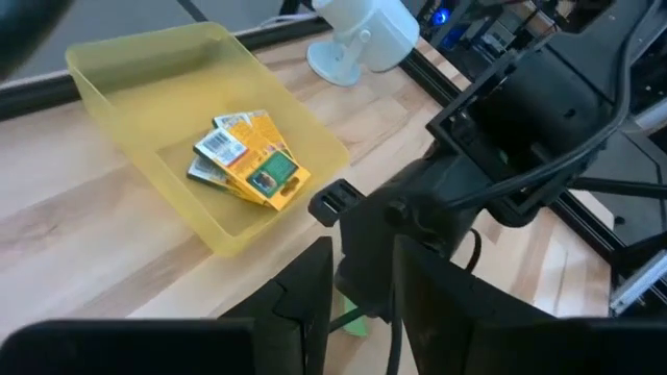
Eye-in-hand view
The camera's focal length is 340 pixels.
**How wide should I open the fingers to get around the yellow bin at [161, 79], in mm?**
256 mm

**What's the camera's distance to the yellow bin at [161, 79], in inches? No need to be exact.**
17 in

